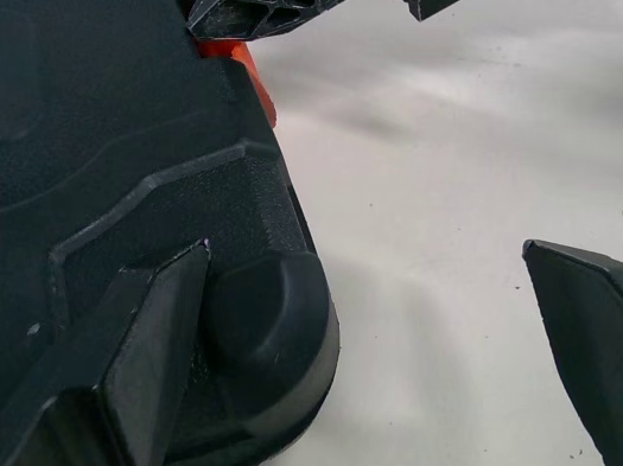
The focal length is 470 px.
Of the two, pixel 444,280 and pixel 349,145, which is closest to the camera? pixel 444,280
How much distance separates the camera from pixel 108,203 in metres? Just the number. 0.110
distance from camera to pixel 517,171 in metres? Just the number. 0.182
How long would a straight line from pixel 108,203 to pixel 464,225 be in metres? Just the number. 0.120
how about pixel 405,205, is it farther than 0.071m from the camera Yes
